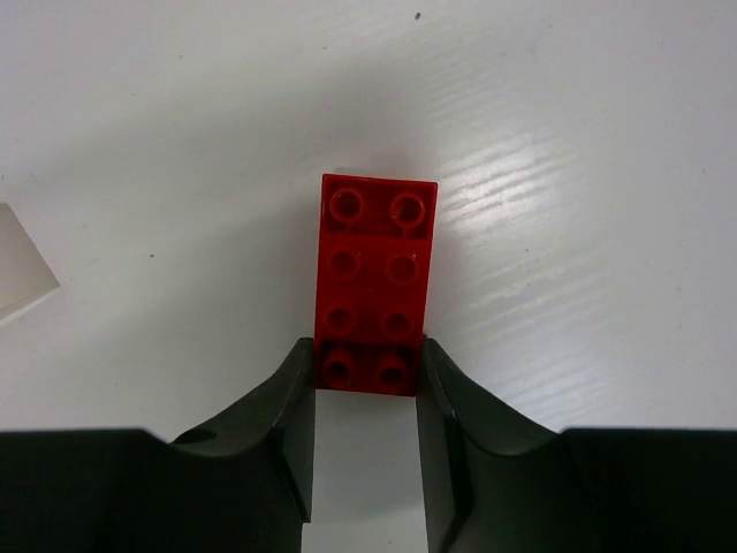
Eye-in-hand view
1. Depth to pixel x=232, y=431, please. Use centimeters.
Pixel x=232, y=431 is at a depth of 7.5 centimeters.
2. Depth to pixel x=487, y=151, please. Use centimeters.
Pixel x=487, y=151 is at a depth of 13.8 centimeters.
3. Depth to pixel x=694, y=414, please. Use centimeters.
Pixel x=694, y=414 is at a depth of 15.2 centimeters.
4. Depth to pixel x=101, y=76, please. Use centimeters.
Pixel x=101, y=76 is at a depth of 13.8 centimeters.
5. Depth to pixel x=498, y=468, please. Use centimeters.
Pixel x=498, y=468 is at a depth of 6.2 centimeters.
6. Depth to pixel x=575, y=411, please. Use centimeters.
Pixel x=575, y=411 is at a depth of 15.4 centimeters.
